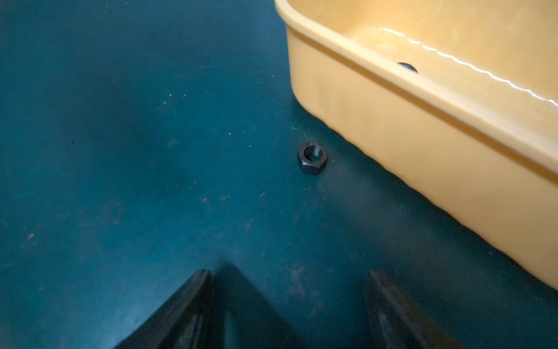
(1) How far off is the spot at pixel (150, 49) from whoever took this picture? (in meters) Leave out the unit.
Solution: 0.203
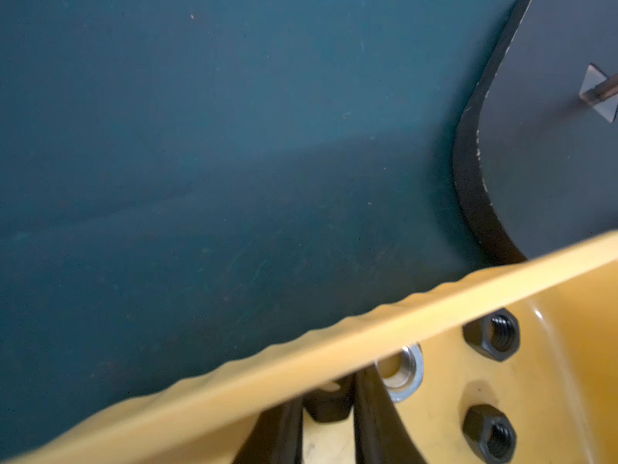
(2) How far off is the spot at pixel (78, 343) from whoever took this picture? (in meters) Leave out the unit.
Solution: 0.099
